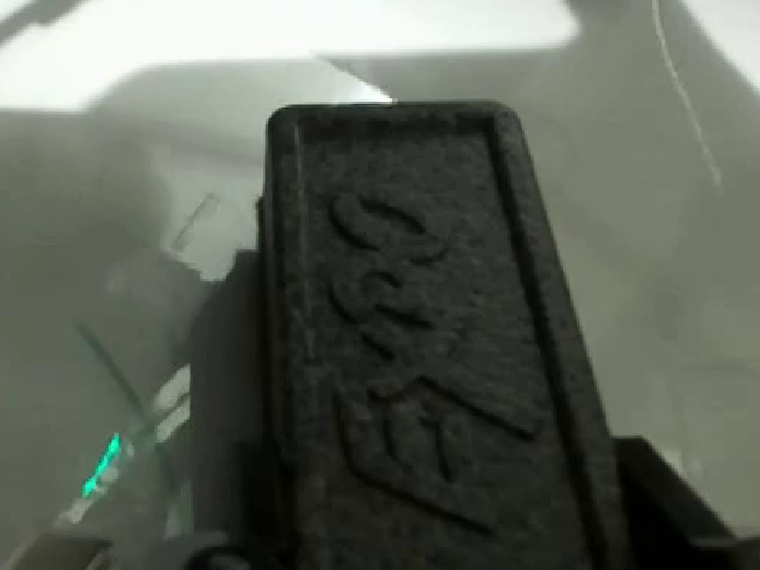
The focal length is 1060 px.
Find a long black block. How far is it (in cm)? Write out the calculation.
Location: (428, 311)
Opposite edges: (272, 434), (593, 374)
Apparent size = sqrt((593 - 272)^2 + (434 - 374)^2) = 327 px
Actual size ≈ 5.1 cm
Distance = focal length * actual size / apparent size = 1060 * 5.1 / 327 = 16.5 cm
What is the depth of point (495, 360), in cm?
16.6
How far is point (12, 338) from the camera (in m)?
0.192
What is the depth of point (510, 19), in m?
0.360
